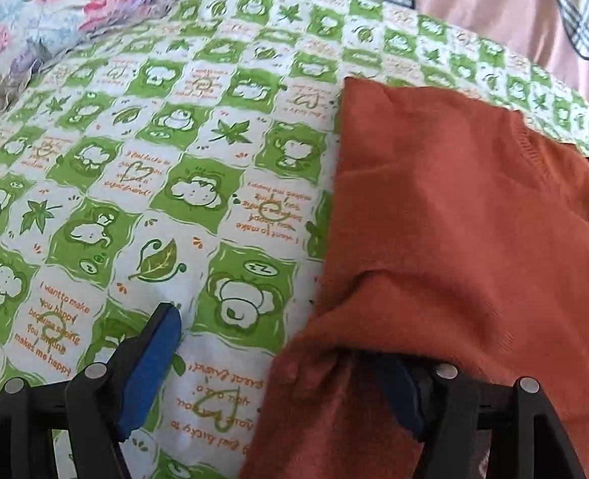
How far into the scene is the spot at column 301, row 266, counting from the camera?
A) 4.0 centimeters
B) 2.1 centimeters
C) 14.2 centimeters
D) 7.5 centimeters
C
Can you tell me whether the spot at column 525, row 355 or the spot at column 210, row 462 is closer to the camera?
A) the spot at column 210, row 462
B) the spot at column 525, row 355
A
Checking: how far is the spot at column 414, row 191 from my camera right now?
A) 12.4 centimeters
B) 25.9 centimeters
A
If you measured from the camera, how much farther would the spot at column 298, row 168 be than the spot at column 34, row 385?
A) 18.4 centimeters
B) 4.7 centimeters
C) 9.3 centimeters
D) 36.7 centimeters
C
Compute the norm of the vector from the spot at column 369, row 111 to the spot at column 414, row 191.
A) 1.9 centimeters
B) 4.0 centimeters
C) 0.9 centimeters
D) 8.6 centimeters
D
